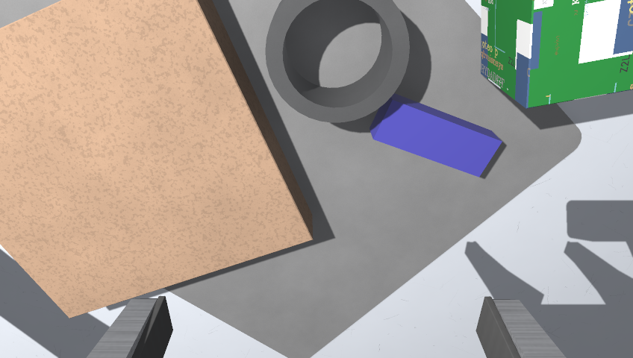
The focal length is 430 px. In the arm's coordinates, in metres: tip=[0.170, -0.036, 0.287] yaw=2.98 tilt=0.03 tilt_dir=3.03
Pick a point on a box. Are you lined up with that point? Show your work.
Box: at (557, 48)
Where the gripper would land: (309, 41)
Offset right in the picture ≈ 0.150 m
Offset up in the picture ≈ 0.012 m
Picture right, in the arm's axes = (cos(yaw), sin(yaw)) = (cos(2.98), sin(2.98)) = (-0.987, 0.161)
Picture up, in the arm's axes = (-sin(yaw), cos(yaw)) = (-0.161, -0.987)
Move = offset right · picture right + offset up · picture up = 0.150 · (-0.987, 0.161) + 0.012 · (-0.161, -0.987) = (-0.150, 0.012) m
Target = tip + move = (0.170, -0.036) + (-0.150, 0.012) = (0.020, -0.024) m
Length of the move = √((-0.150)² + 0.012²) = 0.150 m
Lined up (within 0.02 m)? 0.150 ≥ 0.02, so no
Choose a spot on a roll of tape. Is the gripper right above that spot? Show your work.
Roll of tape: at (348, 95)
Where the gripper would land: (309, 41)
Offset right in the picture ≈ 0.030 m
Offset up in the picture ≈ -0.036 m
Picture right, in the arm's axes = (cos(yaw), sin(yaw)) = (cos(2.98), sin(2.98)) = (-0.987, 0.161)
Picture up, in the arm's axes = (-sin(yaw), cos(yaw)) = (-0.161, -0.987)
Move = offset right · picture right + offset up · picture up = 0.030 · (-0.987, 0.161) + (-0.036) · (-0.161, -0.987) = (-0.024, 0.040) m
Target = tip + move = (0.170, -0.036) + (-0.024, 0.040) = (0.146, 0.004) m
Length of the move = √((-0.024)² + 0.040²) = 0.047 m
Lined up (within 0.02 m)? 0.047 ≥ 0.02, so no
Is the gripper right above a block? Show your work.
Block: at (434, 135)
Where the gripper would land: (309, 41)
Offset right in the picture ≈ 0.102 m
Offset up in the picture ≈ -0.072 m
Picture right, in the arm's axes = (cos(yaw), sin(yaw)) = (cos(2.98), sin(2.98)) = (-0.987, 0.161)
Picture up, in the arm's axes = (-sin(yaw), cos(yaw)) = (-0.161, -0.987)
Move = offset right · picture right + offset up · picture up = 0.102 · (-0.987, 0.161) + (-0.072) · (-0.161, -0.987) = (-0.089, 0.087) m
Target = tip + move = (0.170, -0.036) + (-0.089, 0.087) = (0.081, 0.051) m
Length of the move = √((-0.089)² + 0.087²) = 0.124 m
Lined up (within 0.02 m)? 0.124 ≥ 0.02, so no
